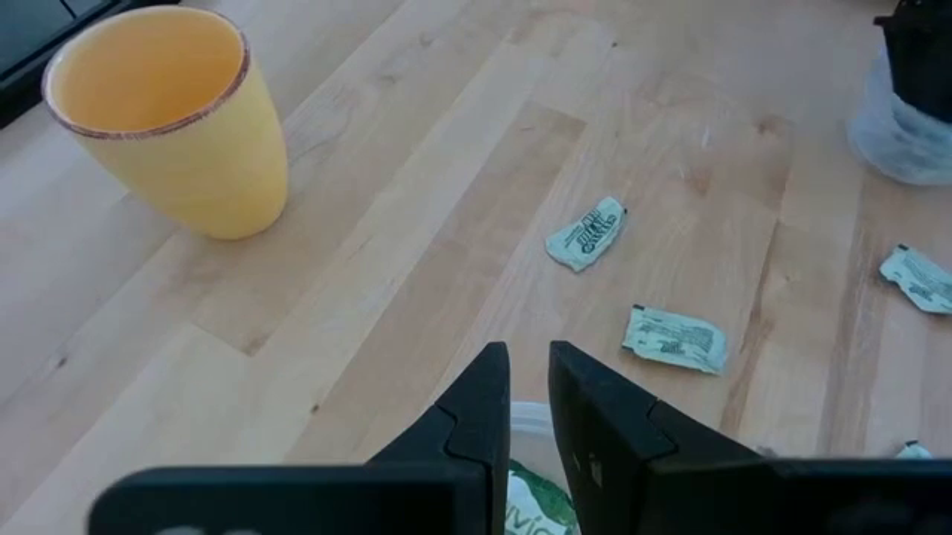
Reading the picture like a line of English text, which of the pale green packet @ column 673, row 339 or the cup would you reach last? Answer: the pale green packet
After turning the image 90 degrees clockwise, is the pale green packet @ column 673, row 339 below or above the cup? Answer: below
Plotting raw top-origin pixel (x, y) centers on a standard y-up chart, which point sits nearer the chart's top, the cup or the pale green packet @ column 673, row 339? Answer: the pale green packet
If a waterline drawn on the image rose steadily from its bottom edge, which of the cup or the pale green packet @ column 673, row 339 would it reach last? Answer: the cup
